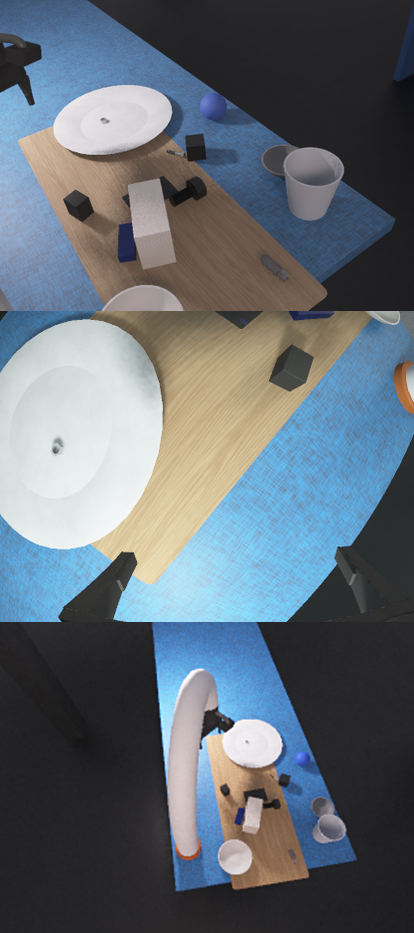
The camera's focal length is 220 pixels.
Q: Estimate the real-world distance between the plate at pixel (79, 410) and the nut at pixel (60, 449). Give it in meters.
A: The vector from the plate at pixel (79, 410) to the nut at pixel (60, 449) has a length of 0.04 m.
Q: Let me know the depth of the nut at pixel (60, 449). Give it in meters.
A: Along the camera's viewing axis, the nut at pixel (60, 449) is 0.19 m out.
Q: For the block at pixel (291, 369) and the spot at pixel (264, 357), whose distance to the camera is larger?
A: Of the block at pixel (291, 369) and the spot at pixel (264, 357), the one farther from the camera is the spot at pixel (264, 357).
